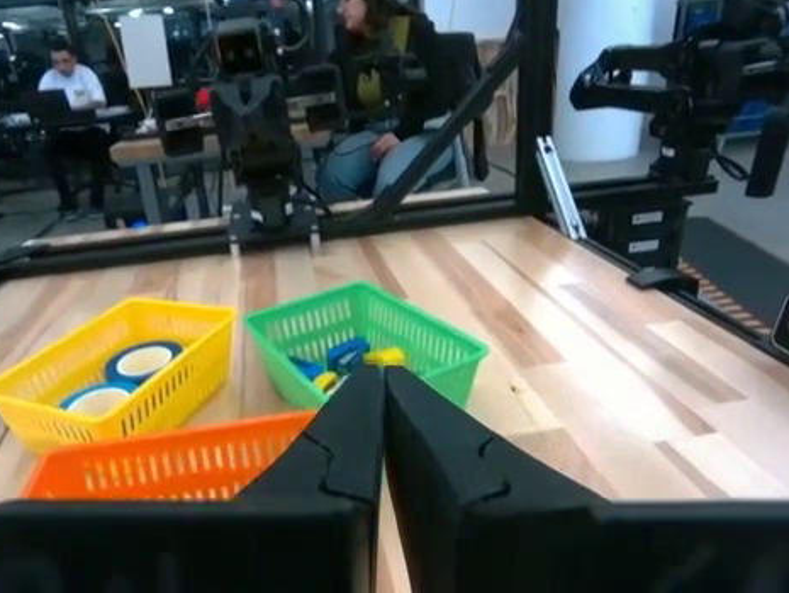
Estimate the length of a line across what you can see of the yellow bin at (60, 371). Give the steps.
Physical size: about 16.8 cm
Opposite edges: (21, 441), (237, 312)
Size in the image = sqrt((237 - 21)^2 + (441 - 312)^2) = 252 px
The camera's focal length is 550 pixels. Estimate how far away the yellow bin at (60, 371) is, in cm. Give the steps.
Depth = focal length * physical size / size in the image = 550 * 16.8 / 252 = 36.7 cm
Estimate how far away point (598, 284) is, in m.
0.551
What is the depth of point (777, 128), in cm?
65.8
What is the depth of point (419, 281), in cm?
59.5
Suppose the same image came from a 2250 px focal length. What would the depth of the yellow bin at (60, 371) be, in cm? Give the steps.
Depth = focal length * physical size / size in the image = 2250 * 16.8 / 252 = 150.0 cm
